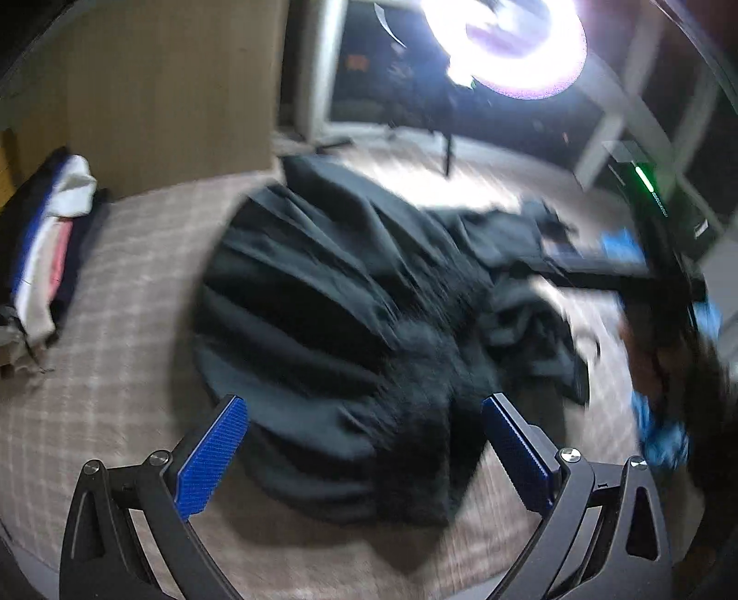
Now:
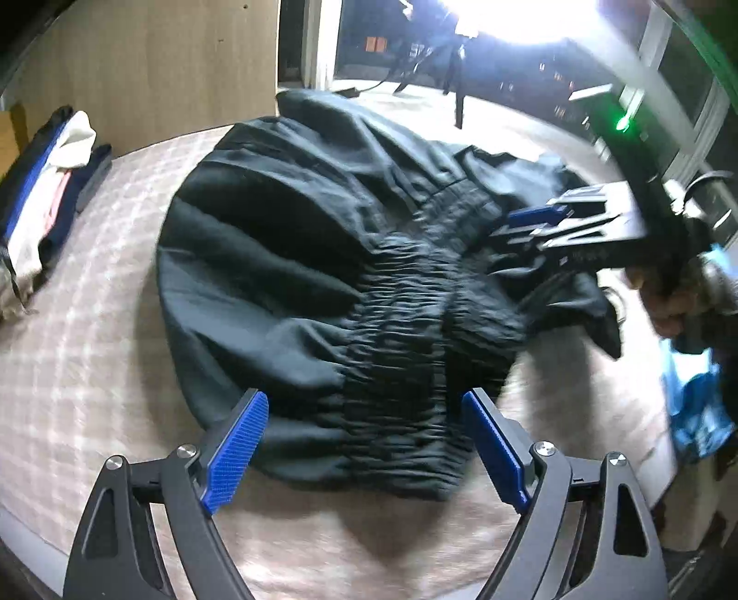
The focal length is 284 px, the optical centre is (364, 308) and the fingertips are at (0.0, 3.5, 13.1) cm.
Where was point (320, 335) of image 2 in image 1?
[350, 413]
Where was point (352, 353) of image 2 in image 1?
[377, 425]
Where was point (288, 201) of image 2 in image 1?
[310, 298]
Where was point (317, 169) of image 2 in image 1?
[334, 264]
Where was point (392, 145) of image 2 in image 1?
[396, 227]
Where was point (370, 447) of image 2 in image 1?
[394, 493]
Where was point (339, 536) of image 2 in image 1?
[371, 559]
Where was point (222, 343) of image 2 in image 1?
[270, 426]
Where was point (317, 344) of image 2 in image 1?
[349, 421]
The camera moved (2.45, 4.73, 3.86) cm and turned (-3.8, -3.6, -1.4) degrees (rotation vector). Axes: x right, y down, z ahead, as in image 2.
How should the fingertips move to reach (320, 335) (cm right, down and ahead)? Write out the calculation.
Match in image 1: (350, 413)
Lens distortion: too large to triangulate
Depth ~ 13.8 cm
Right of the camera = (x - centre x) * depth / focal length = (320 - 364) * 13.8 / 284 = -2.1 cm
Down from the camera = (y - centre y) * depth / focal length = (335 - 308) * 13.8 / 284 = 1.3 cm
Offset = (right, down, depth) - fingertips = (-2.1, 1.3, 13.8) - (0.0, 3.5, 13.1) = (-2.1, -2.2, 0.7) cm
Between the fingers? no
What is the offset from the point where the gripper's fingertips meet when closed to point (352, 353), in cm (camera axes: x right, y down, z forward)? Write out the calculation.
Match in image 1: (377, 425)
Lens distortion: too large to triangulate
Depth ~ 13.4 cm
Right of the camera = (x - centre x) * depth / focal length = (352 - 364) * 13.4 / 284 = -0.6 cm
Down from the camera = (y - centre y) * depth / focal length = (353 - 308) * 13.4 / 284 = 2.1 cm
Offset = (right, down, depth) - fingertips = (-0.6, 2.1, 13.4) - (0.0, 3.5, 13.1) = (-0.6, -1.4, 0.3) cm
Between the fingers? maybe
